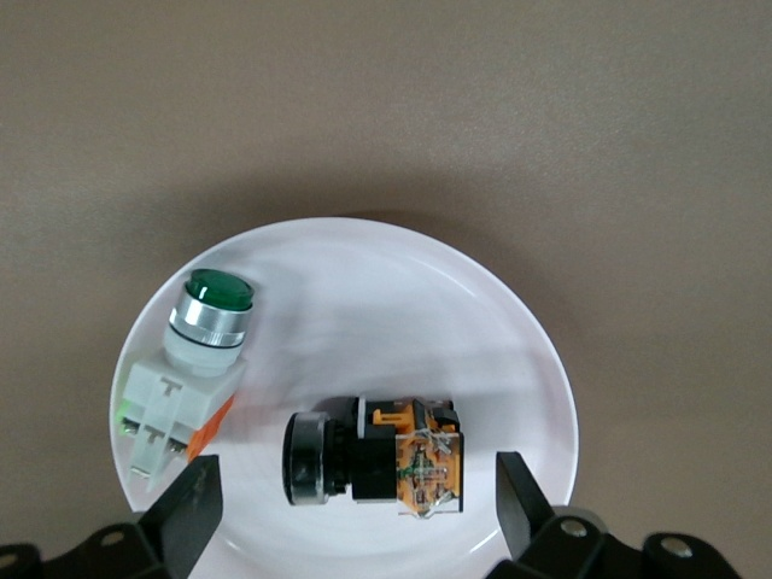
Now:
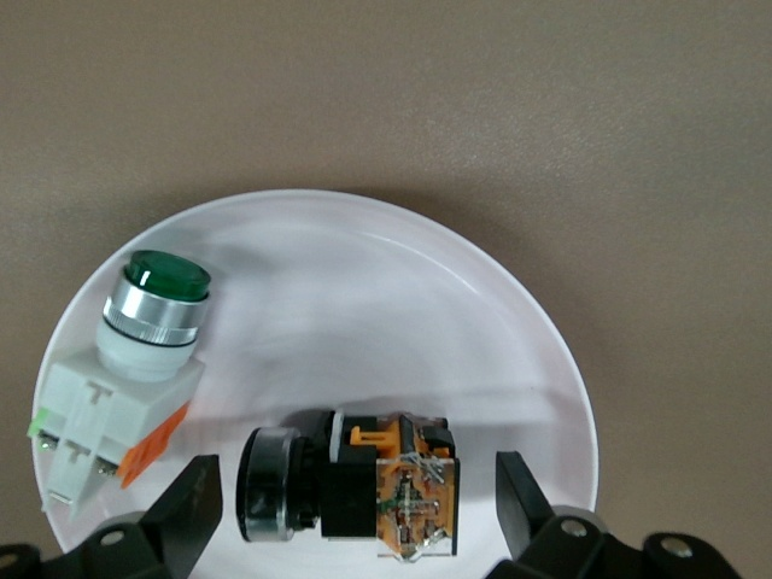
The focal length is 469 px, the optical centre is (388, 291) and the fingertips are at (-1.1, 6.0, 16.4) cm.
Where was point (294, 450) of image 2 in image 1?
[327, 430]
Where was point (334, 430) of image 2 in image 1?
[360, 412]
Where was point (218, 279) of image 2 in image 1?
[260, 290]
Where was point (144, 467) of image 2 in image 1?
[203, 447]
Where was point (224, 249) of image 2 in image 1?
[264, 264]
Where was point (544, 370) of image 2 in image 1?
[531, 357]
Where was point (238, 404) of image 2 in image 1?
[277, 393]
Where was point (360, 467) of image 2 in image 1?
[382, 441]
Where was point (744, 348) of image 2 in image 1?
[702, 335]
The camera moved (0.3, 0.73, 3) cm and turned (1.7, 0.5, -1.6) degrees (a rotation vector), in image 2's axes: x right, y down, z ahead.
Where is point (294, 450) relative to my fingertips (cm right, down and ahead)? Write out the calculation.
Same point in image 1: (327, 430)
Lens distortion: small
Corrected for the turn = (327, 430) rotated by (-1.7, -0.5, 1.6) degrees = (318, 444)
Shift in x = 318 - 294 = 24 px
Pixels from centre = 318 - 388 = -70 px
Depth = (focal length * move right - pixels from centre * move ahead) / shift = (469 * 0.3 - (-70) * 3) / 24 = (140.7 - (-210)) / 24 = 350.7 / 24 = 14.6 cm
Right of the camera = (x - centre x) * depth / focal length = (294 - 388) * 14.6 / 469 = -2.9 cm
Down from the camera = (y - centre y) * depth / focal length = (450 - 291) * 14.6 / 469 = 4.9 cm
From the fingertips = (right, down, depth) - fingertips = (-2.9, 4.9, 14.6) - (-1.1, 6.0, 16.4) = (-1.8, -1.1, -1.8) cm
Is that point where the fingertips would close? maybe
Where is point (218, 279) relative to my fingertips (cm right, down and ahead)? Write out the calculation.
Same point in image 1: (260, 290)
Lens distortion: small
Corrected for the turn = (260, 290) rotated by (-1.7, -0.5, 1.6) degrees = (255, 300)
Shift in x = 255 - 218 = 37 px
Pixels from centre = 255 - 388 = -133 px
Depth = (focal length * move right - pixels from centre * move ahead) / shift = (469 * 0.3 - (-133) * 3) / 37 = (140.7 - (-399)) / 37 = 539.7 / 37 = 14.6 cm
Right of the camera = (x - centre x) * depth / focal length = (218 - 388) * 14.6 / 469 = -5.3 cm
Down from the camera = (y - centre y) * depth / focal length = (279 - 291) * 14.6 / 469 = -0.4 cm
From the fingertips = (right, down, depth) - fingertips = (-5.3, -0.4, 14.6) - (-1.1, 6.0, 16.4) = (-4.2, -6.4, -1.8) cm
Is that point where the fingertips would close? no
